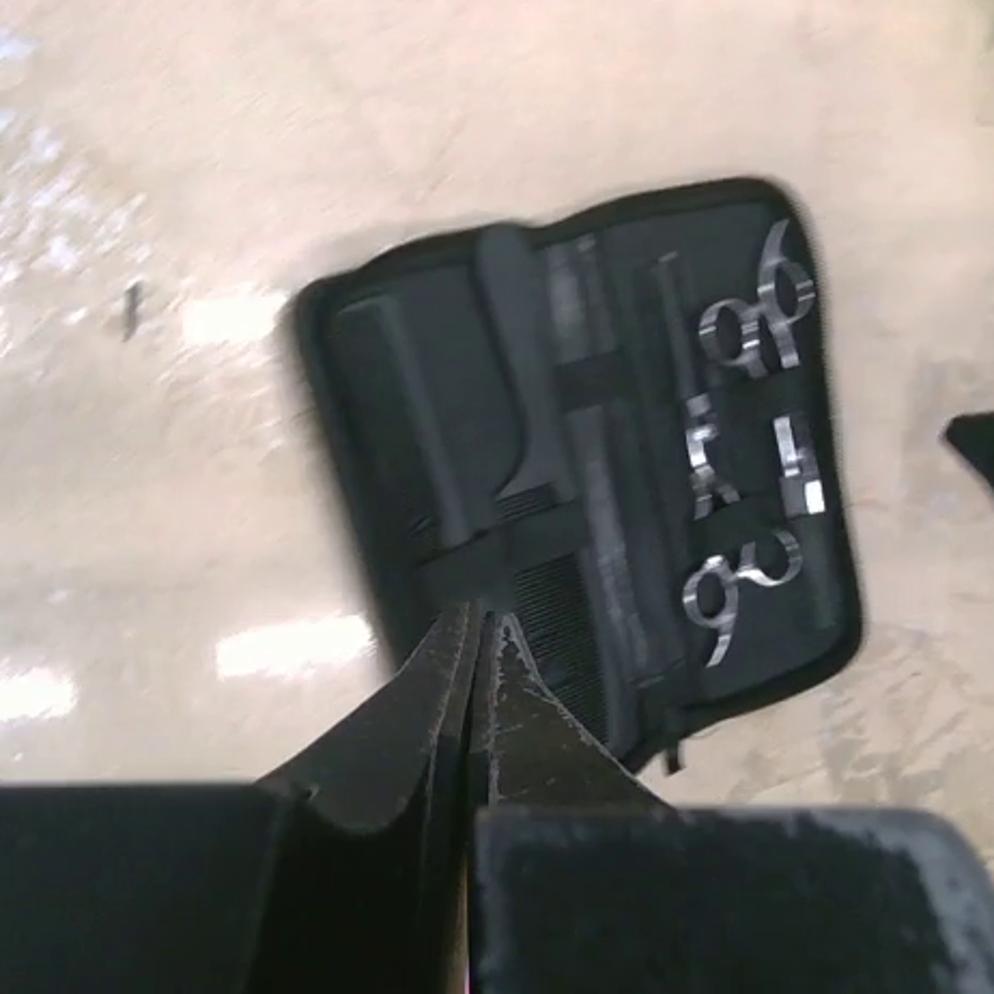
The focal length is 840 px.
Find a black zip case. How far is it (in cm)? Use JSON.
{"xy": [579, 422], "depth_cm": 32.0}
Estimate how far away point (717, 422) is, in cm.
34.2
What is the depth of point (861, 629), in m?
0.38
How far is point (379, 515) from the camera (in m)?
0.29
